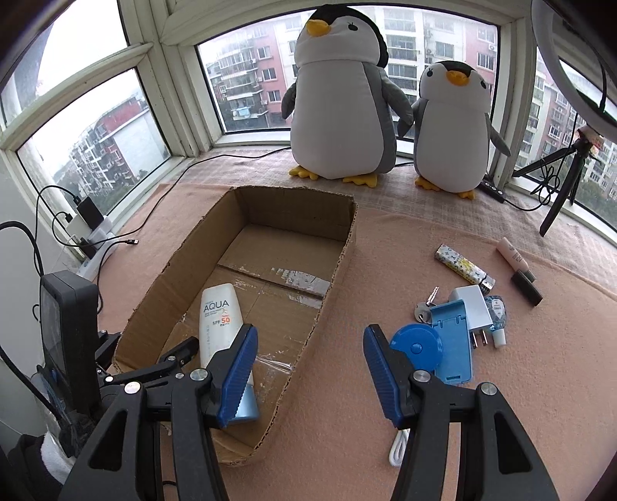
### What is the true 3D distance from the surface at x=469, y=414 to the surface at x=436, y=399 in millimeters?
18

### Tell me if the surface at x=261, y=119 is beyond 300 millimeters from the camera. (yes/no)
Yes.

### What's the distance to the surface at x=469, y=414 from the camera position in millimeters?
58

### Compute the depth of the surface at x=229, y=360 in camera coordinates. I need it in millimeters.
85

